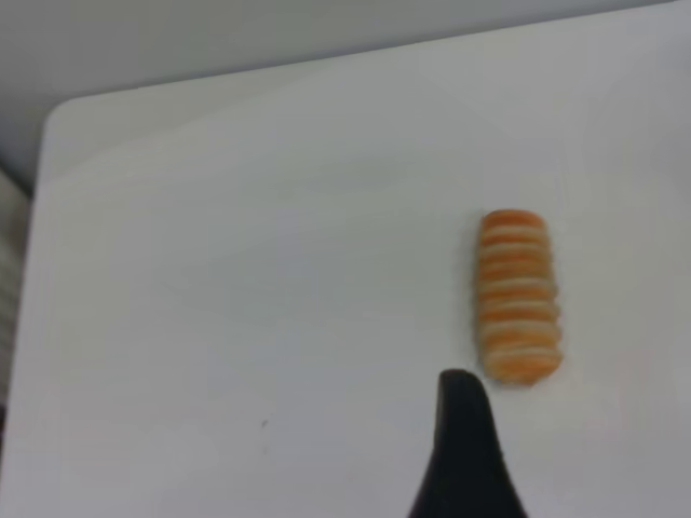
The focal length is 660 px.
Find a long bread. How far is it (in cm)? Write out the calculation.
Position in the image: (518, 297)
Endpoints: (512, 209), (520, 385)
Span in the image = sqrt((520 - 512)^2 + (385 - 209)^2) = 176 px
Real span ≈ 14.7 cm
Distance = focal length * real span / span in the image = 660 * 14.7 / 176 = 55.1 cm
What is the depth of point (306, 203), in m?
0.609
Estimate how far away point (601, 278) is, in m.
0.551
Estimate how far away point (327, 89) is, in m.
0.667
